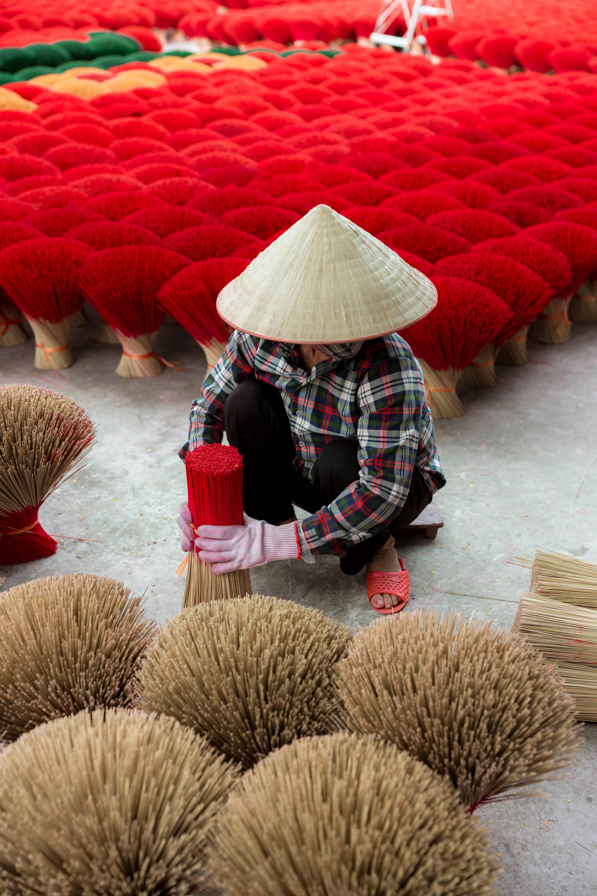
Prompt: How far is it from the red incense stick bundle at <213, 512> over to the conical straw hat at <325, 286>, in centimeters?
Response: It's about 48.9 centimeters.

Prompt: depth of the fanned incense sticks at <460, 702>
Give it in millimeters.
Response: The fanned incense sticks at <460, 702> sits about 1594 millimeters away.

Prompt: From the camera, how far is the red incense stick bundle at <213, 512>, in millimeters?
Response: Estimated at 1962 millimeters.

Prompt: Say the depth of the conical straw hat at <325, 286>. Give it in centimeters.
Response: Estimated at 189.5 centimeters.

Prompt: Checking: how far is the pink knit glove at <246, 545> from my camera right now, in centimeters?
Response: I'd estimate 200.8 centimeters.

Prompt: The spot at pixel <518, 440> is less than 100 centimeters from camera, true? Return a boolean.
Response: False

